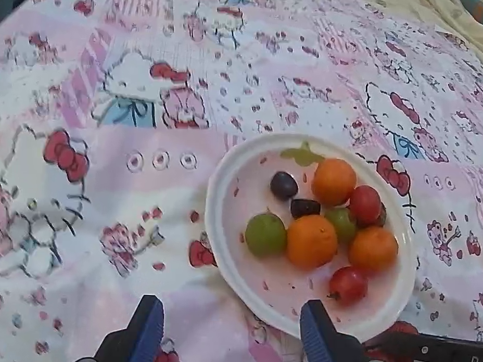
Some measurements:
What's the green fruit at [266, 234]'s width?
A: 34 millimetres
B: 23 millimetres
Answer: A
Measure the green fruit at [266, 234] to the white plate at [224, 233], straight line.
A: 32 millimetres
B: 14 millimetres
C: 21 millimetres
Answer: A
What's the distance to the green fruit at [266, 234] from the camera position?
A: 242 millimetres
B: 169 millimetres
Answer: A
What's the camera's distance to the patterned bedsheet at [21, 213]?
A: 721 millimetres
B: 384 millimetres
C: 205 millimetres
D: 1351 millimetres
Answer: C
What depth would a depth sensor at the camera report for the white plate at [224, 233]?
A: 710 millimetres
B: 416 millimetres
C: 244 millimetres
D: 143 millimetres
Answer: C
